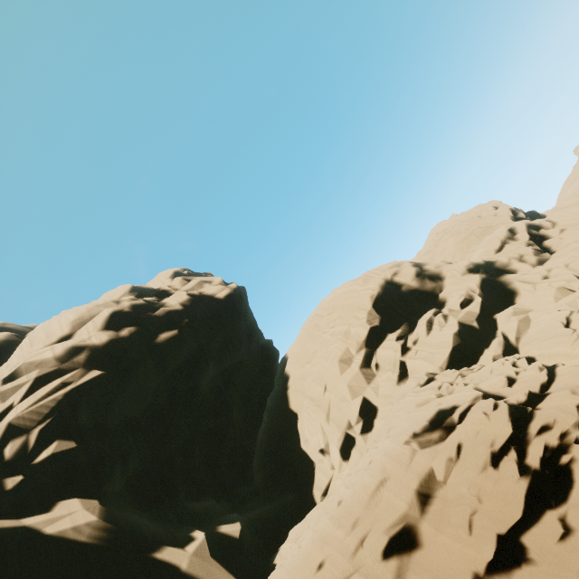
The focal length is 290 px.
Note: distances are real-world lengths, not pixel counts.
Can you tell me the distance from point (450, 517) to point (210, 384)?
2253cm

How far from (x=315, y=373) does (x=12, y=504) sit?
17.1 meters

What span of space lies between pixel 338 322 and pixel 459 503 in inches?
522

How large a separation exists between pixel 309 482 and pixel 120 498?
1095cm

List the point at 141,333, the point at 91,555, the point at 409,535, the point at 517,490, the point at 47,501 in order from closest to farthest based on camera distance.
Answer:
the point at 517,490, the point at 409,535, the point at 91,555, the point at 47,501, the point at 141,333

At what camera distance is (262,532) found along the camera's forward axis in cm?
1541

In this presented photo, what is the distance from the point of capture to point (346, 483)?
1108cm

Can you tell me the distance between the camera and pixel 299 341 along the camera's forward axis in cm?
2498

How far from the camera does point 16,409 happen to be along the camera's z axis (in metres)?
18.0

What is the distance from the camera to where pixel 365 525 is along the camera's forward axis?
27.7 ft

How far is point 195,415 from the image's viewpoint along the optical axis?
24.0m

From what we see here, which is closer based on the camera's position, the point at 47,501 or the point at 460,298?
the point at 47,501

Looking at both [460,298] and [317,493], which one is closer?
[317,493]

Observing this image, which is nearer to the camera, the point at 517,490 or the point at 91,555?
the point at 517,490

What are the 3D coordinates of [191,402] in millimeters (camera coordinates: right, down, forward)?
(-8206, 9417, 24203)

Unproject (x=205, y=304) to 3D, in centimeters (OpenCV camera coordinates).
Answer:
(-969, 173, 3353)

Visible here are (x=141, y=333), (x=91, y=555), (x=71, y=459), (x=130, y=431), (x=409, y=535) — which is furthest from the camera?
(x=141, y=333)

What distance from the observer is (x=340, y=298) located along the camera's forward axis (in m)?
22.7

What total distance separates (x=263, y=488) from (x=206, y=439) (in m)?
6.20

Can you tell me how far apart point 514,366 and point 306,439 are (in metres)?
12.3

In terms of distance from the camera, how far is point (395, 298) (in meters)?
21.3

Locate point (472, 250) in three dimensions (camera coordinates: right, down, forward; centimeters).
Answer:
(2328, -500, 3678)

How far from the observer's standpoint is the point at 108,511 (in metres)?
14.0
